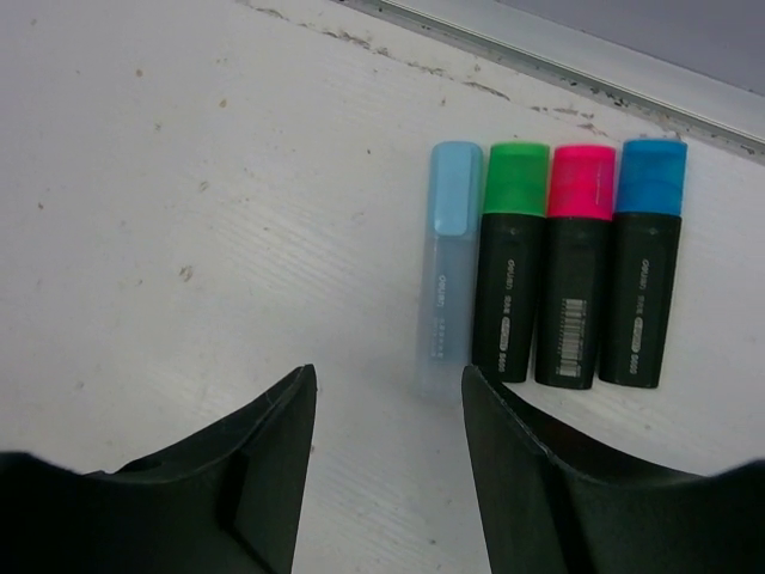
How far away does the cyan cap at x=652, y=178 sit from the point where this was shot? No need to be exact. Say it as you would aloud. nineteen centimetres
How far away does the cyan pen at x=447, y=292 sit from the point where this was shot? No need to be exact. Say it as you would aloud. twenty-one centimetres
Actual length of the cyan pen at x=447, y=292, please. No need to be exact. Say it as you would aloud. twelve centimetres
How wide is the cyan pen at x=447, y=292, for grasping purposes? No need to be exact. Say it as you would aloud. two centimetres
